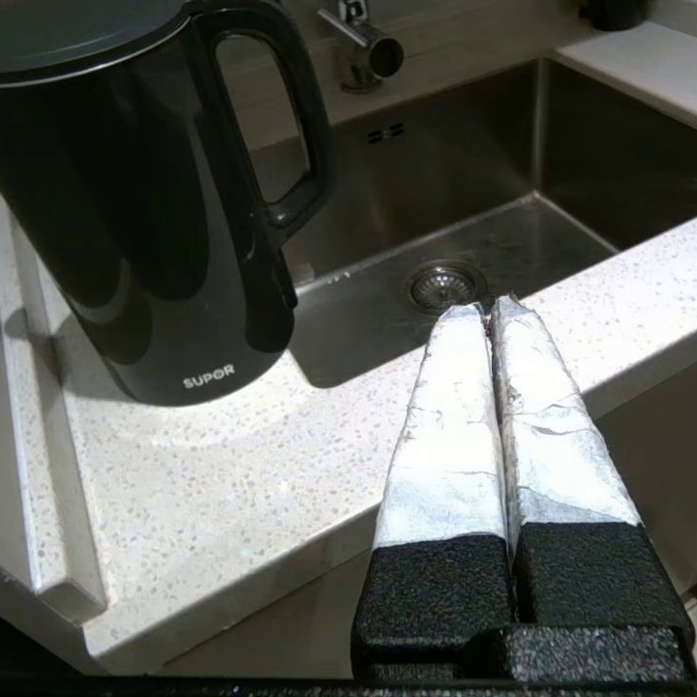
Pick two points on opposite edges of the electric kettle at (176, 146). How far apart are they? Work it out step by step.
Physical span: about 19.3 cm
Edges: (36, 250), (305, 51)
Apparent span = sqrt((305 - 36)^2 + (250 - 51)^2) = 335 px
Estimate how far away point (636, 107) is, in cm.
74.1
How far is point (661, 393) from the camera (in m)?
0.517
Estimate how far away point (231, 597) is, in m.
0.352
